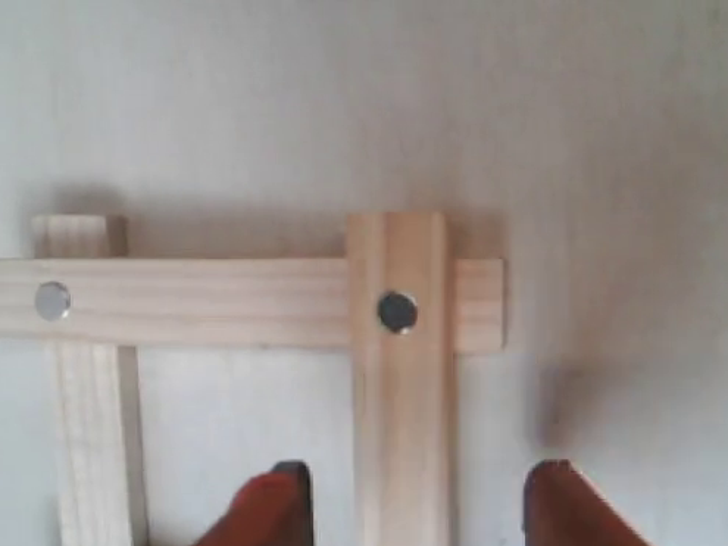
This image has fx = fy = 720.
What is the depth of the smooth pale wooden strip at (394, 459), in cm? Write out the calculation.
Physical span ≈ 1.7 cm
Endpoints: (356, 461), (450, 458)
Apparent span = √((450 − 356)² + (461 − 458)²) = 94 px
Depth = focal length × physical span / apparent span = 720 × 1.7 / 94 = 13.0 cm
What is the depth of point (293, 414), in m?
0.15
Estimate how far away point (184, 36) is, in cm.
15.1
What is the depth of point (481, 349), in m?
0.12
